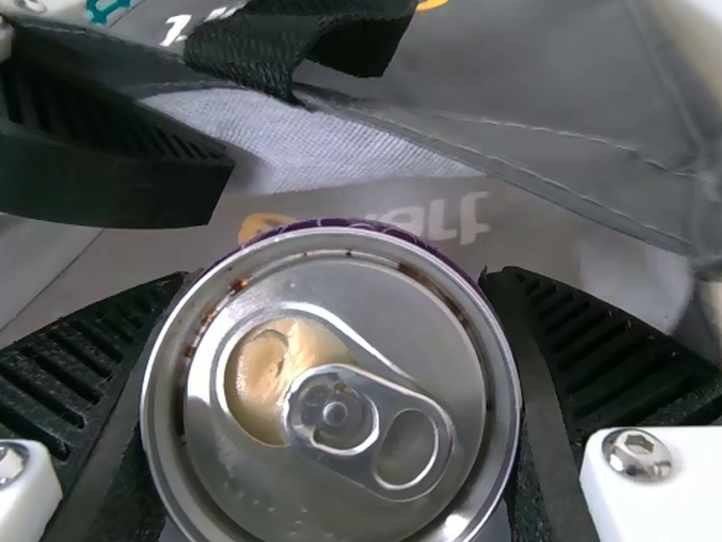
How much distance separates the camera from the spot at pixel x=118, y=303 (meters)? 0.101 meters.
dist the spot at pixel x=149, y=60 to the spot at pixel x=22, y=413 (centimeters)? 10.2 centimeters.
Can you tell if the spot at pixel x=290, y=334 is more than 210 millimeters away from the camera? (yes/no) No.
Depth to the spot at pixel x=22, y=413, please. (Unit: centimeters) 7.9 centimeters.
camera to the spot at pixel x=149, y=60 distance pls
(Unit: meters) 0.149 meters.
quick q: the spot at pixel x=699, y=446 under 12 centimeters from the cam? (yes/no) Yes.
